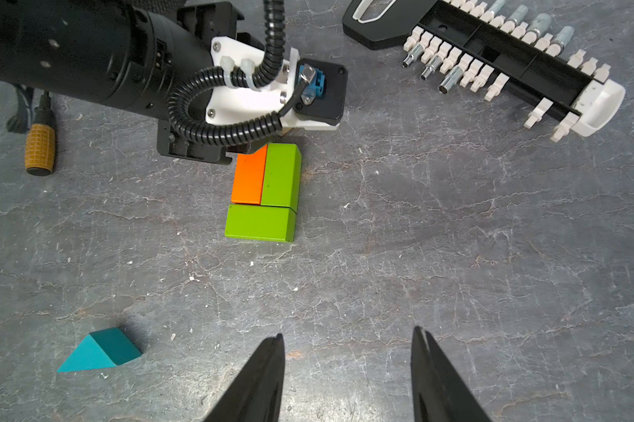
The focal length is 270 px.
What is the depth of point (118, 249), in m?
0.290
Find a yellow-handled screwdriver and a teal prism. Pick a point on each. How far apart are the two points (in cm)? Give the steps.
Yellow-handled screwdriver: pixel (42, 135), depth ≈ 30.5 cm
Teal prism: pixel (105, 349), depth ≈ 24.1 cm
Difference across the image ≈ 23.8 cm
Depth difference = 30.5 − 24.1 = 6.4 cm
Distance = √(difference across the image² + depth difference²) = √(23.8² + 6.4²) = 24.6 cm
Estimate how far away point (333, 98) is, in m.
0.165
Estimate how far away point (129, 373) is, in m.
0.263
